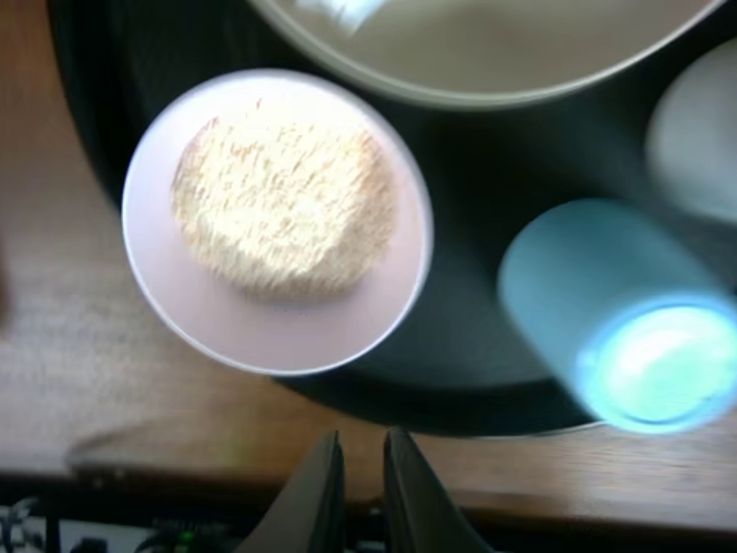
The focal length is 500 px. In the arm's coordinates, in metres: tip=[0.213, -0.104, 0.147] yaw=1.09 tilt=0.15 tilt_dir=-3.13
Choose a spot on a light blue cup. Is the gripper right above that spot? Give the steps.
Light blue cup: pixel (634, 324)
Spot straight below the gripper: (388, 252)
Gap right in the picture ≈ 0.081 m
Gap up in the picture ≈ -0.002 m
Picture right, in the arm's axes = (cos(yaw), sin(yaw)) = (cos(1.09), sin(1.09)) = (0.462, 0.887)
Picture up, in the arm's axes = (-sin(yaw), cos(yaw)) = (-0.887, 0.462)
Move = gap right × picture right + gap up × picture up = 0.081 × (0.462, 0.887) + (-0.002) × (-0.887, 0.462) = (0.039, 0.071) m
New position = tip + move = (0.213, -0.104) + (0.039, 0.071) = (0.252, -0.033) m
Distance to move = √(0.039² + 0.071²) = 0.081 m
Lined up (within 0.02 m)? 0.081 ≥ 0.02, so no
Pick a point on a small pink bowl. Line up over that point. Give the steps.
Small pink bowl: pixel (272, 338)
Spot straight below the gripper: (388, 252)
Gap right in the picture ≈ -0.051 m
Gap up in the picture ≈ -0.038 m
Picture right, in the arm's axes = (cos(yaw), sin(yaw)) = (cos(1.09), sin(1.09)) = (0.462, 0.887)
Picture up, in the arm's axes = (-sin(yaw), cos(yaw)) = (-0.887, 0.462)
Move = gap right × picture right + gap up × picture up = -0.051 × (0.462, 0.887) + (-0.038) × (-0.887, 0.462) = (0.010, -0.063) m
New position = tip + move = (0.213, -0.104) + (0.010, -0.063) = (0.223, -0.167) m
Distance to move = √(0.010² + (-0.063)²) = 0.064 m
Lined up before the move (within 0.02 m)? 0.064 ≥ 0.02, so no
